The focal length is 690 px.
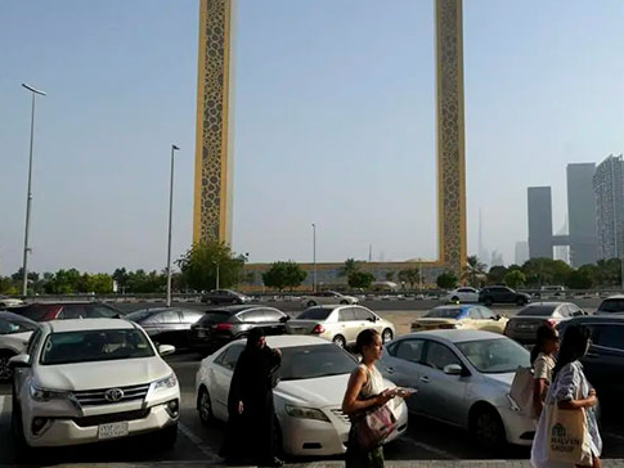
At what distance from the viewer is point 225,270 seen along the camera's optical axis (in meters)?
70.2

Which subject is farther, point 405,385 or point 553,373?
point 405,385

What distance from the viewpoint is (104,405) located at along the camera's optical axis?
8.46 meters

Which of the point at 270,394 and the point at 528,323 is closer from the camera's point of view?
the point at 270,394

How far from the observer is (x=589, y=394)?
4810mm

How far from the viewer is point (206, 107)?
7257cm

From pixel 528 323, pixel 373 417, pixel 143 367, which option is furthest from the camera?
pixel 528 323

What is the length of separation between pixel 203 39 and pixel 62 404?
6916 centimetres

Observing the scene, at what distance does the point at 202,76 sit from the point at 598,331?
66.6 m

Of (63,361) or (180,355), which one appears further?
(180,355)

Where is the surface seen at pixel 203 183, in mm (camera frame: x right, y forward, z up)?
(-10943, 72552, 5256)

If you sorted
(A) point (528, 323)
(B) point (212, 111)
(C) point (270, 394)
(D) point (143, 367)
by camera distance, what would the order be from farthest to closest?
(B) point (212, 111)
(A) point (528, 323)
(D) point (143, 367)
(C) point (270, 394)

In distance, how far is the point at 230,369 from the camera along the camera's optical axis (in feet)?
33.4

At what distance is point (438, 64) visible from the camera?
7766cm

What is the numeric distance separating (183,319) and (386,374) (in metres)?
12.7

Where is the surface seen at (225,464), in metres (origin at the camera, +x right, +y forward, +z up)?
(-0.96, 8.13, -2.64)

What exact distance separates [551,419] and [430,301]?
51341 mm

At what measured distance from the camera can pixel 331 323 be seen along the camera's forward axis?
20128 mm

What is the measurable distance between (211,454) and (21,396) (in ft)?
8.04

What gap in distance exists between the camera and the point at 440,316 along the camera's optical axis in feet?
69.0

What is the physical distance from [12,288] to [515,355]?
81719mm

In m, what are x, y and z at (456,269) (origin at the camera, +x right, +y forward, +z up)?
(16.30, 76.95, -4.00)

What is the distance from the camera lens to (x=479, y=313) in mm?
22071
